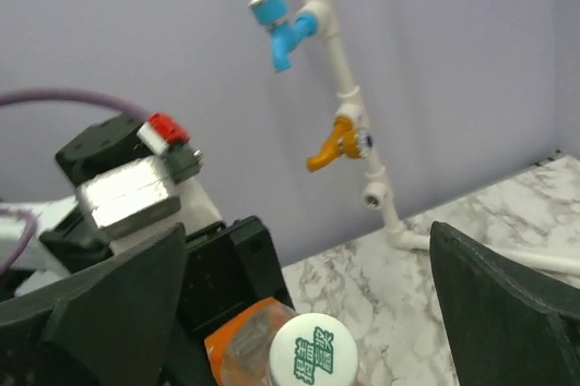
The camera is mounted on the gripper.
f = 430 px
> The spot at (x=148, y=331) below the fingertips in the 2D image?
yes
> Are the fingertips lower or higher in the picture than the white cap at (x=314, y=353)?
higher
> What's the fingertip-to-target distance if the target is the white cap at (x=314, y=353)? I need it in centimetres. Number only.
3.9
